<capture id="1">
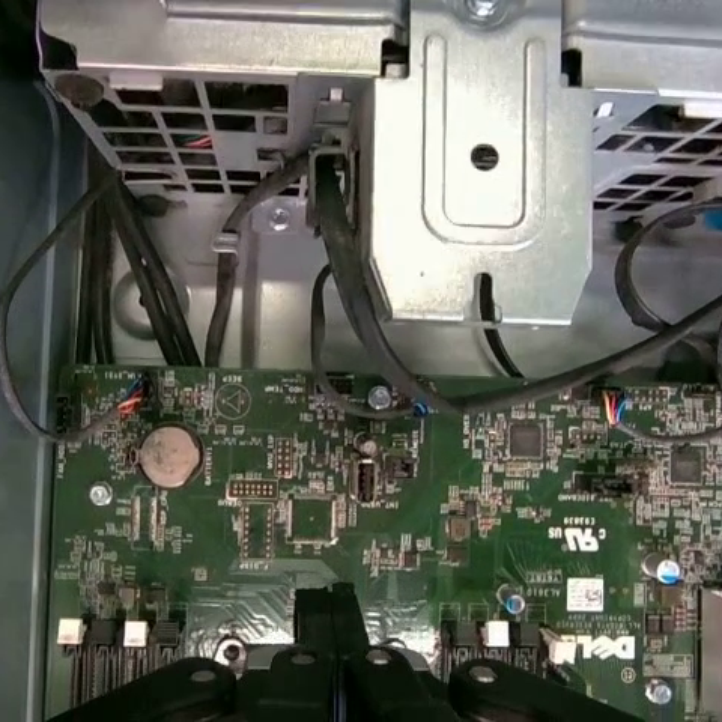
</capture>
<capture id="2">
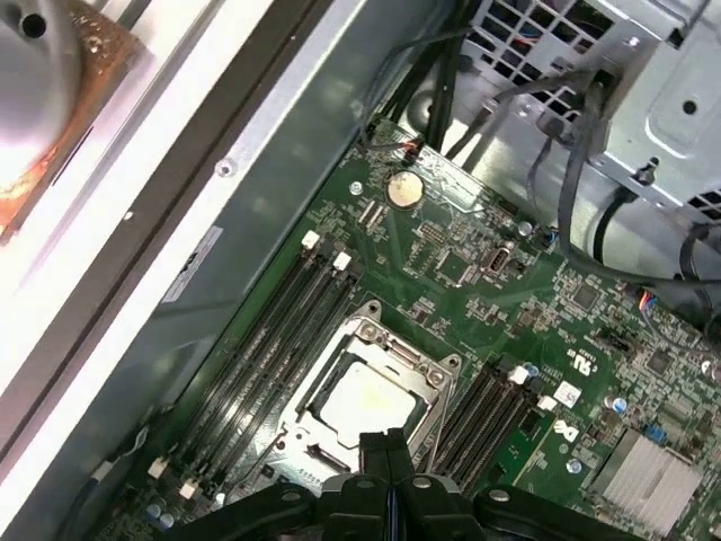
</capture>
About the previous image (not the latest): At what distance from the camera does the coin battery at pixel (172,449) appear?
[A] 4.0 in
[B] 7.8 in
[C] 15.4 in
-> B
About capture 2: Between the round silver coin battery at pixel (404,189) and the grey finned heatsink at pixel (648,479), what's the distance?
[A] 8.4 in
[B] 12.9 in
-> A
